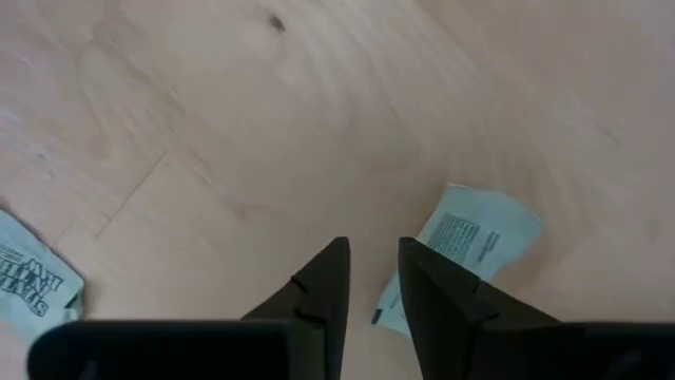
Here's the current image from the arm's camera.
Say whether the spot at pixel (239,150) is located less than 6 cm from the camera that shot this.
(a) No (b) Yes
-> (a)
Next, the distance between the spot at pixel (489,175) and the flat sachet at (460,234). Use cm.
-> 2.2 cm
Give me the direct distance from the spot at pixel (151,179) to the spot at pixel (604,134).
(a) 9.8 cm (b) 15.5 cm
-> (b)
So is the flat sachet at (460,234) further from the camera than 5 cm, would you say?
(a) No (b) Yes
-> (b)
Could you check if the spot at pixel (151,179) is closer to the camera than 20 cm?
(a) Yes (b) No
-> (a)
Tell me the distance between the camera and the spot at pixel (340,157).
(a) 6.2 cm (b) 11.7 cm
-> (b)
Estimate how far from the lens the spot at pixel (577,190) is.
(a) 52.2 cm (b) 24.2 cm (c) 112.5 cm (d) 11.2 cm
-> (d)
